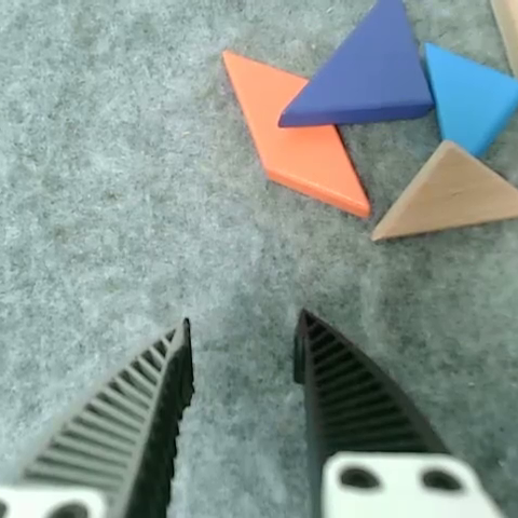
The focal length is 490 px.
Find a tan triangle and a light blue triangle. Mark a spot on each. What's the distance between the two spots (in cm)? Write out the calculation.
Tan triangle: at (454, 191), depth ≈ 13.4 cm
Light blue triangle: at (478, 97), depth ≈ 14.1 cm
Offset across the image ≈ 2.9 cm
Depth offset = 14.1 - 13.4 = 0.7 cm
Straight-line distance = √(offset across the image² + depth offset²) = √(2.9² + 0.7²) = 3.0 cm
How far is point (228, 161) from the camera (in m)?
0.157
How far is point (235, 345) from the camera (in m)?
0.146
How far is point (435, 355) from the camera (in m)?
0.139
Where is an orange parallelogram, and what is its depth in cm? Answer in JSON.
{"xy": [303, 159], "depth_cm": 14.9}
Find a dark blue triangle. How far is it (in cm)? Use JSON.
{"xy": [373, 81], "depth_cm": 14.8}
